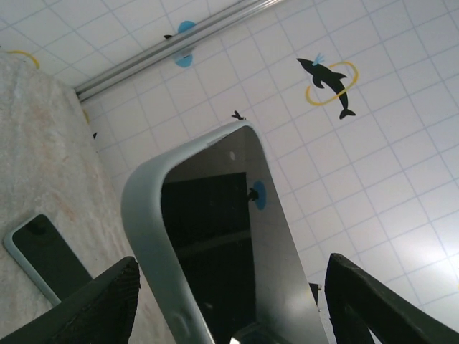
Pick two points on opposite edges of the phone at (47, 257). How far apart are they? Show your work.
Actual size ≈ 6.6 cm
Opposite edges: (26, 273), (66, 244)
Apparent size = √((66 − 26)² + (273 − 244)²) = 49 px
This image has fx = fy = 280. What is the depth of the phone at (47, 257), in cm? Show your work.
Depth = focal length × actual size ÷ apparent size = 280 × 6.6 ÷ 49 = 37.7 cm
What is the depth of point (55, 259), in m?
0.37
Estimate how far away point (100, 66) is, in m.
0.67
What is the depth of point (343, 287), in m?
0.08
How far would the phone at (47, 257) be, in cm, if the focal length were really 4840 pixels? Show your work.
Depth = focal length × actual size ÷ apparent size = 4840 × 6.6 ÷ 49 = 651.9 cm
